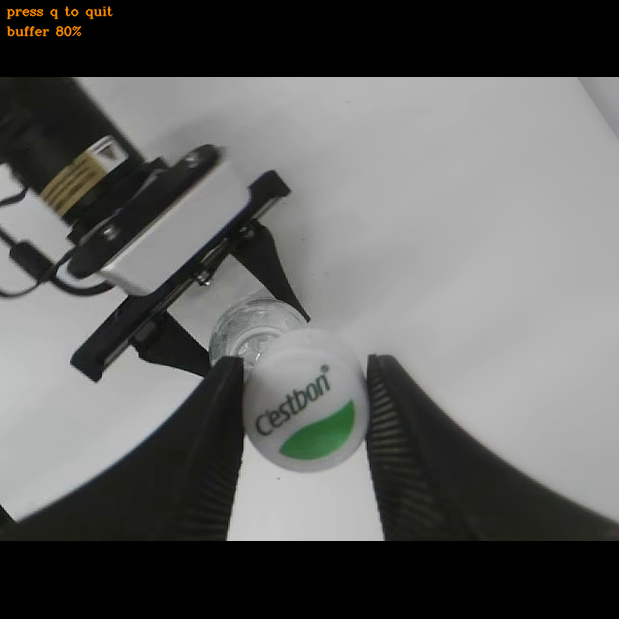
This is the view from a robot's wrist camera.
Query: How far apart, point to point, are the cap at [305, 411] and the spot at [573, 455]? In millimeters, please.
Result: approx. 366 millimeters
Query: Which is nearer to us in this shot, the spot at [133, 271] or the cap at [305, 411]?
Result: the cap at [305, 411]
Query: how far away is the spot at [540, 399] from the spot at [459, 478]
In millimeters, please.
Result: approx. 359 millimeters
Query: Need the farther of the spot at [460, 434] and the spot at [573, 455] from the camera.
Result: the spot at [573, 455]
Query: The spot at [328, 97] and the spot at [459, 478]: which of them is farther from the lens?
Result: the spot at [328, 97]
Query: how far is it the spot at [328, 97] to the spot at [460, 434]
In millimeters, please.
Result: approx. 340 millimeters
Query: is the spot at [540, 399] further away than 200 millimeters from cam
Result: yes
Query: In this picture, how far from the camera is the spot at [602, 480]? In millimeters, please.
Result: approx. 391 millimeters
